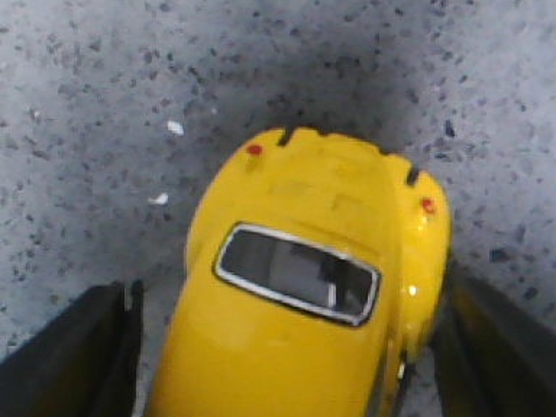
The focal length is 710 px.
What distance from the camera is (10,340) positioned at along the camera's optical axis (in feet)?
0.555

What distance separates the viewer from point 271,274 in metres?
0.106

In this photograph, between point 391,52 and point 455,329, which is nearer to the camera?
point 455,329

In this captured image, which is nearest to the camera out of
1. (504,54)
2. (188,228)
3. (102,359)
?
(102,359)

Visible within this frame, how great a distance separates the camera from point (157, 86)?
15.1 centimetres

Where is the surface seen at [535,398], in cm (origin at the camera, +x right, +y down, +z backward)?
(3.0, 2.2, -8.5)

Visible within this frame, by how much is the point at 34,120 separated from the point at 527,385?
11.9 centimetres

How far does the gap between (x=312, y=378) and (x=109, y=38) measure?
8.9 centimetres

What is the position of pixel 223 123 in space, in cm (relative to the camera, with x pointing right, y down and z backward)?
(-1.1, -1.8, -14.8)

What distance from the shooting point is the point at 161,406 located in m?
0.106

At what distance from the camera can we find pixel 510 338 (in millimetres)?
94

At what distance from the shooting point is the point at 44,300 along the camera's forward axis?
0.542 ft

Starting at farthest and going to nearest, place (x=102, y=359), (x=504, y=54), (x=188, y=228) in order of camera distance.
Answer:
(x=188, y=228)
(x=504, y=54)
(x=102, y=359)

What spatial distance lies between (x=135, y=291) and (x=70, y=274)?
3.3 cm

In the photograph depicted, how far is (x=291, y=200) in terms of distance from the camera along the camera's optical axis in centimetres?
11.2

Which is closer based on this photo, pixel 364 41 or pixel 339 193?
pixel 339 193

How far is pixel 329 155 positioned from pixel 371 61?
0.102ft

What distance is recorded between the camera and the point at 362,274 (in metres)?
0.107

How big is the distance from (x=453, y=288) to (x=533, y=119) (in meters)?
0.040

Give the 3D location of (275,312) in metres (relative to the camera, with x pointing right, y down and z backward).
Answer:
(0.000, 0.015, -0.104)

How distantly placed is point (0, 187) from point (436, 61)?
101 millimetres

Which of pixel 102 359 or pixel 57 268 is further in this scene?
pixel 57 268

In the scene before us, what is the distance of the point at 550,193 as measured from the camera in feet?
0.439
